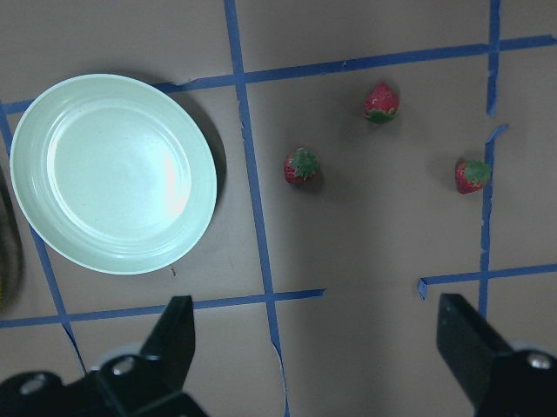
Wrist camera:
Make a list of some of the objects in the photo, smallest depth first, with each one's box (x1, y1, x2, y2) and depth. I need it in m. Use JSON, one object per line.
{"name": "red strawberry", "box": [365, 83, 399, 123], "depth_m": 0.362}
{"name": "red strawberry", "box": [284, 147, 319, 184], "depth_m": 0.377}
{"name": "red strawberry", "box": [455, 161, 492, 194], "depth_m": 0.385}
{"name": "light green plate", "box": [10, 75, 217, 274], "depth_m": 0.404}

